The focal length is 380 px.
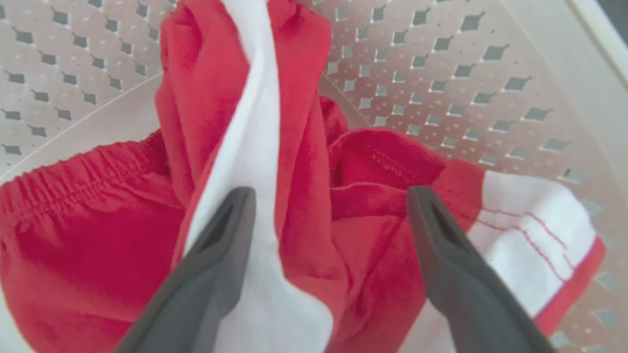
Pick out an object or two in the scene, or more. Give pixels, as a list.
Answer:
- rumpled red clothing (73, 264)

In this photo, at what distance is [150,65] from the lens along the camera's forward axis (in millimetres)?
168

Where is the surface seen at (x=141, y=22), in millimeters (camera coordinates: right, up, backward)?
(-64, 58, -142)

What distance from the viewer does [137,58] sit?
160 mm

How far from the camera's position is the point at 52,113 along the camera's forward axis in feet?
0.512

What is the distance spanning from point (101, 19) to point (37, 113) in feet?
0.164

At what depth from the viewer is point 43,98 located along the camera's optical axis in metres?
0.147

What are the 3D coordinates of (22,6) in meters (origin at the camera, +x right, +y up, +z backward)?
(-0.082, 0.048, -0.106)

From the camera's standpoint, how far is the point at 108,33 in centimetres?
13.9

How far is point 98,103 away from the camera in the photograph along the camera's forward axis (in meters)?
0.167

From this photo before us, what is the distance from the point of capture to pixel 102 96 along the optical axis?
165 millimetres

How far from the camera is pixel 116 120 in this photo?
0.563ft
